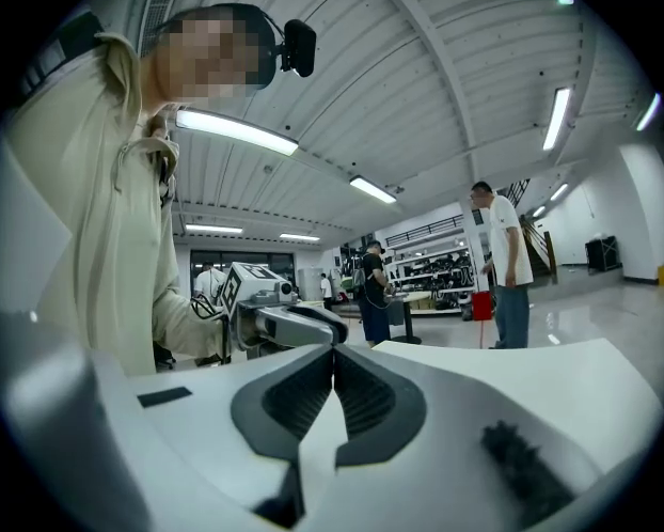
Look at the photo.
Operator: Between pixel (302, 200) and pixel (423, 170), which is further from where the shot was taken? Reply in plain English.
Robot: Pixel (302, 200) is the farther one.
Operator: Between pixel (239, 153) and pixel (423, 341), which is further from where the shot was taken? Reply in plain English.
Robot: Pixel (423, 341) is the farther one.
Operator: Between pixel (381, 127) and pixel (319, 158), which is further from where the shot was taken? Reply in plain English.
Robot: Pixel (319, 158) is the farther one.
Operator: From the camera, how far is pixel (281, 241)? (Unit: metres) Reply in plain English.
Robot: 4.91 metres or so.
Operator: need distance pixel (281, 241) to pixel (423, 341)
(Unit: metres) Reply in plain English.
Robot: My estimate is 4.50 metres.
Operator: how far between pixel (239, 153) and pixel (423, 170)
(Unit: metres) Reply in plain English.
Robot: Best guess: 2.79 metres.
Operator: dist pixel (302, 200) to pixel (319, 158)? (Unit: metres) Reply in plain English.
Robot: Close to 1.17 metres.
